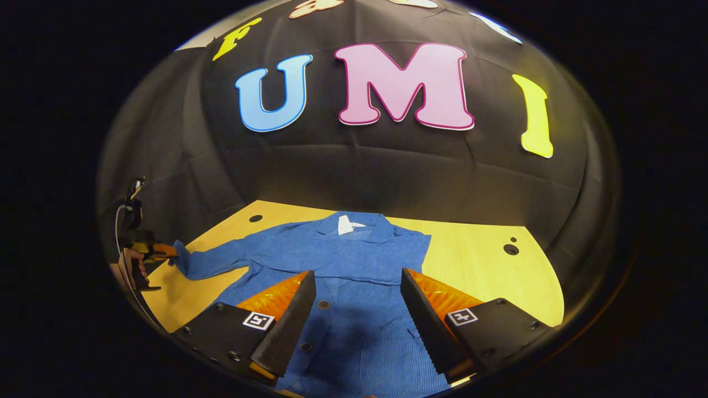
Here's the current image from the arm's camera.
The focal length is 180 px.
Give the 3D distance separating point (449, 219) and the wooden table near (475, 265).
a: 10 cm b: 22 cm c: 2 cm d: 5 cm
=> b
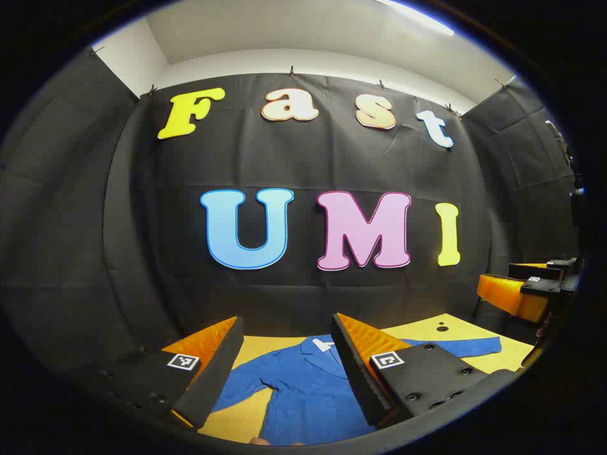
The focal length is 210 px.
Give the 3D distance separating point (306, 114) and point (178, 102).
a: 70 cm b: 7 cm c: 15 cm d: 32 cm
=> a
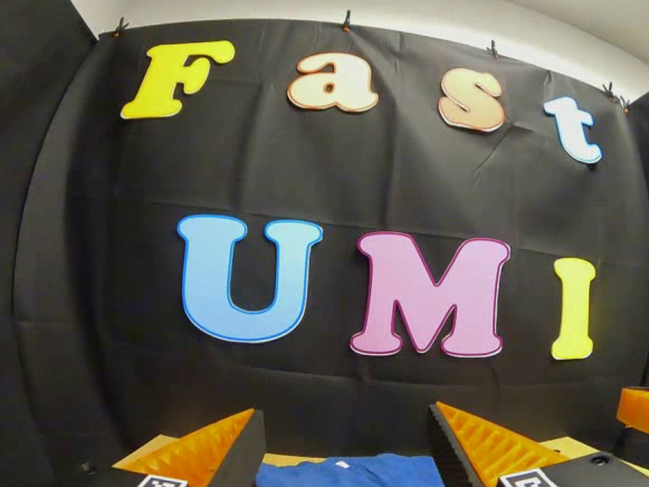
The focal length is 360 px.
Give the 3D distance separating point (528, 149) and point (524, 391).
a: 109 cm b: 160 cm c: 75 cm d: 234 cm
=> c
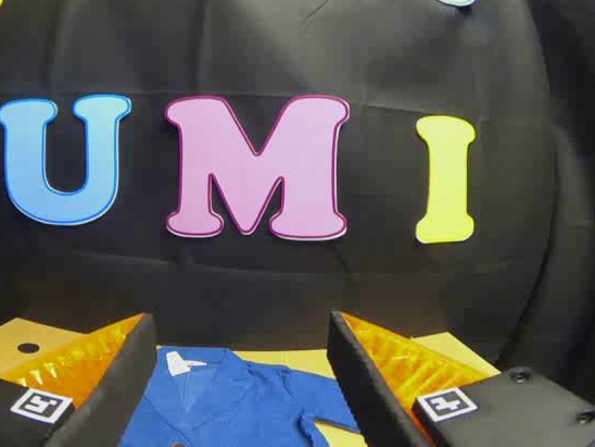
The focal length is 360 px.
Give the 3D distance separating the short sleeve near (330, 409) and point (492, 145).
a: 46 cm b: 74 cm
=> b
